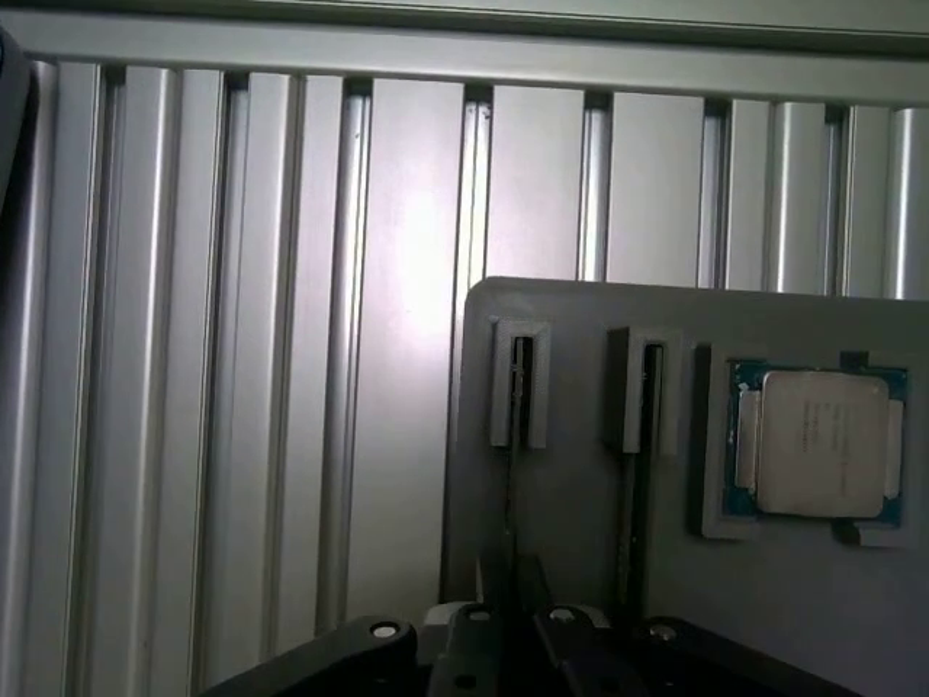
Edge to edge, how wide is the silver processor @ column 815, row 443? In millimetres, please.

51 millimetres

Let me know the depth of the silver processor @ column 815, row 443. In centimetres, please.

16.4 centimetres

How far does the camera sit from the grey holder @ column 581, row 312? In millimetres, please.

179 millimetres

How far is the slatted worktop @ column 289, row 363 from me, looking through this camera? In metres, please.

0.187 metres

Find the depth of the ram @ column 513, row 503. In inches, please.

6.9 inches

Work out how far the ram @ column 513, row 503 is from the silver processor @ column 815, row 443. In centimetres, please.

9.0 centimetres

